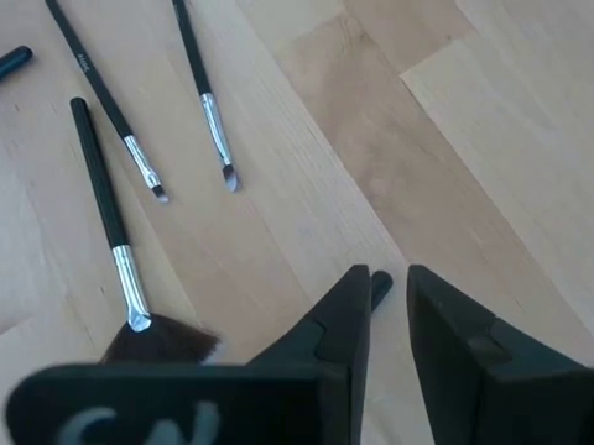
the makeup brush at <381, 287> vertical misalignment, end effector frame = 3.2cm down
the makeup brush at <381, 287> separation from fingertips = 6.5cm
